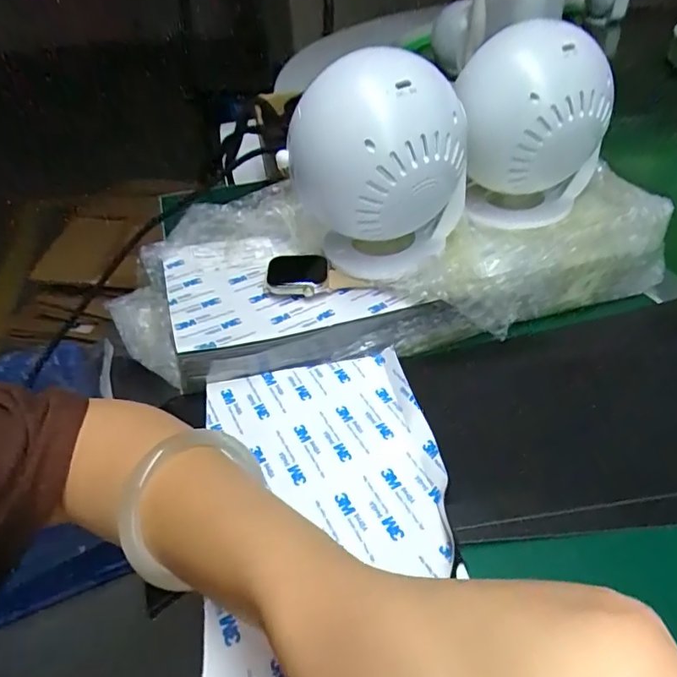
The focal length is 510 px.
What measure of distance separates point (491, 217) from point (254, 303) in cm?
19.0

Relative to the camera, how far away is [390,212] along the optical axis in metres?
0.29

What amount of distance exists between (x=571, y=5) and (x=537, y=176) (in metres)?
1.39

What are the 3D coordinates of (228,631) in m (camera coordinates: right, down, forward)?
(-0.046, 0.122, 0.208)

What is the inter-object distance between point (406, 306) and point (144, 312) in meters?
0.18

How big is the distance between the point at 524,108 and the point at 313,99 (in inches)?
5.25

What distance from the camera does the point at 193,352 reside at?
0.30 m

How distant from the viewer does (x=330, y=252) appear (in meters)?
0.36

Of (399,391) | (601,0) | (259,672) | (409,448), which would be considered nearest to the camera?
(259,672)

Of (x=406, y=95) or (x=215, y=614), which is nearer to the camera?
(x=215, y=614)

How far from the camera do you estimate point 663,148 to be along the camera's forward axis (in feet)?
3.41

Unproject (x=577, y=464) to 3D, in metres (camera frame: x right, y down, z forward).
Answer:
(0.182, 0.096, 0.384)

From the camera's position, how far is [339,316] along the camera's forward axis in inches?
12.82

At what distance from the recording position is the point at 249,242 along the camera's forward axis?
390 millimetres

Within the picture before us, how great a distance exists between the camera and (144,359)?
34.6 centimetres

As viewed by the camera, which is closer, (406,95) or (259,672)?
(259,672)

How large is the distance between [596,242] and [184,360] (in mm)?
278

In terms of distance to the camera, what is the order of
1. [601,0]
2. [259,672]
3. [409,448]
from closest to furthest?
[259,672], [409,448], [601,0]

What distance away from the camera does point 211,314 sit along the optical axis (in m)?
0.33

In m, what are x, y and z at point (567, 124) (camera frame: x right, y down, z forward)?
(0.143, -0.133, 0.321)

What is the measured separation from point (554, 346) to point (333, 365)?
17.0cm

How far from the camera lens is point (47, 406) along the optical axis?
0.799 feet

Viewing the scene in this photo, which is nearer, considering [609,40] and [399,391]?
[399,391]
